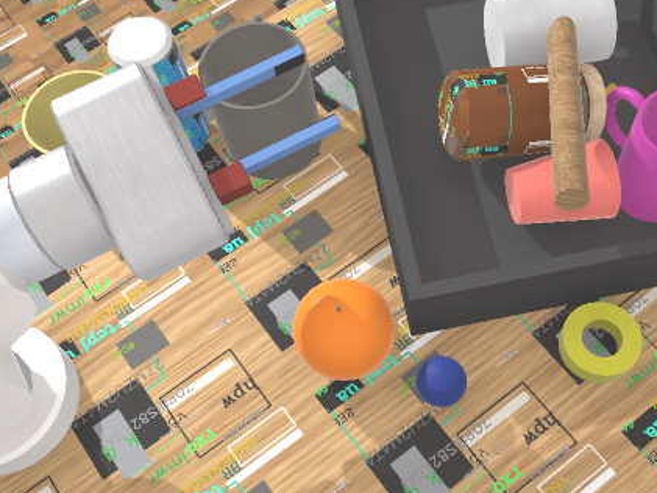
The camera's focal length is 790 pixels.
i need the depth for the mug at 270,117
I need it in m.
Approximately 0.653 m.
Give an estimate of the distance between the ball at 440,381 and the mug at 270,117. I need it in m.
Approximately 0.254 m.
Tell me the distance from the viewpoint to point 147,72. I need it in m.
Approximately 0.542 m.
Which one is closer to the lens, point 191,122 or point 202,462, in this image?
Point 202,462.
What's the depth of the jar at 509,111 in this frame (m)?
Approximately 0.632 m.
Report the depth value at the ball at 440,381. I need it in m.
Approximately 0.588 m.
Estimate how far from the lens point 585,85 is. I need it in m.
Approximately 0.645 m.
In this image, which is closer: point 459,0 or point 520,88?
Point 520,88.
